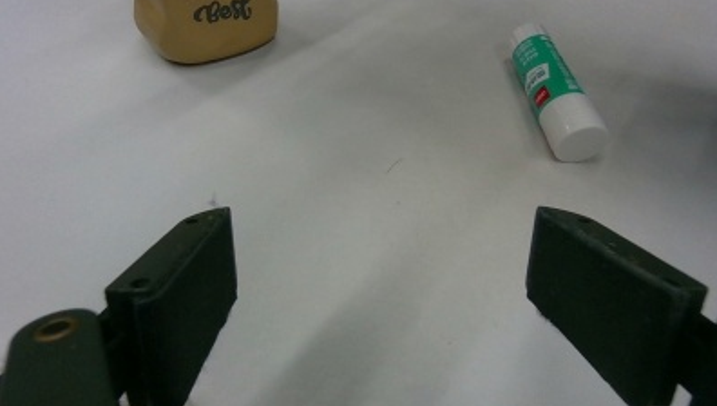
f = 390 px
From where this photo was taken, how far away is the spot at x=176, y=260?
Roughly 7.1 centimetres.
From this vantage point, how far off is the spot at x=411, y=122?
That's 22.0 centimetres.
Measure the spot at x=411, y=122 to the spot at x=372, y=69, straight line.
Around 5.2 centimetres, point to point.
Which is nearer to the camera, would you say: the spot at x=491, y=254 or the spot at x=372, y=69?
The spot at x=491, y=254 is closest.
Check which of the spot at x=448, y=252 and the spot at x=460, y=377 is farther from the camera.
the spot at x=448, y=252
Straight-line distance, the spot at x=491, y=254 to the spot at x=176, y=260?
roughly 13.6 centimetres
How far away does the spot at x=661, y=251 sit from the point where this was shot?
Close to 18.1 centimetres.
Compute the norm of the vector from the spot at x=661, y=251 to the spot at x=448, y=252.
The distance is about 10.0 centimetres.
